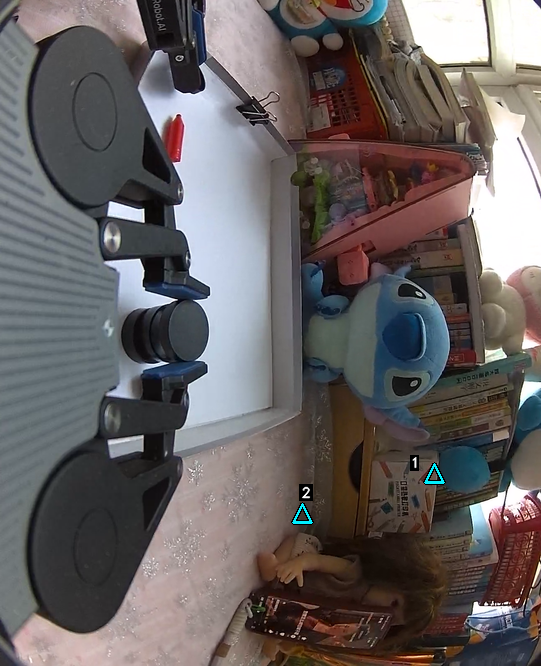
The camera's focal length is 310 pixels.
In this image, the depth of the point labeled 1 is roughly 14.0 inches.
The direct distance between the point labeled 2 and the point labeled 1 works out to 7.5 inches.
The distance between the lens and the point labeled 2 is 14.7 inches.
